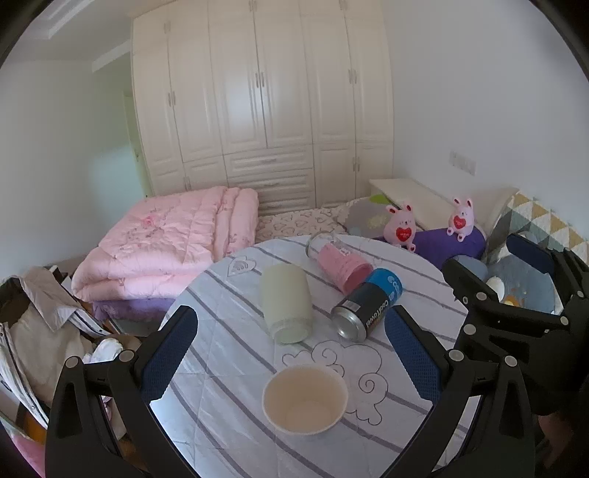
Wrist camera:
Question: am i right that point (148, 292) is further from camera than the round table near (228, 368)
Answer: Yes

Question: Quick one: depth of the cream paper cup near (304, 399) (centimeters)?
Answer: 21.3

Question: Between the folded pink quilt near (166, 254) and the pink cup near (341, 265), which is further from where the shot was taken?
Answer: folded pink quilt

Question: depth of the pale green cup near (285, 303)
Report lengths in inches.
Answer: 11.7

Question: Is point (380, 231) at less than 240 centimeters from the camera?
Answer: Yes

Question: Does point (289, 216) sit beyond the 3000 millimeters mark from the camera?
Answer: No

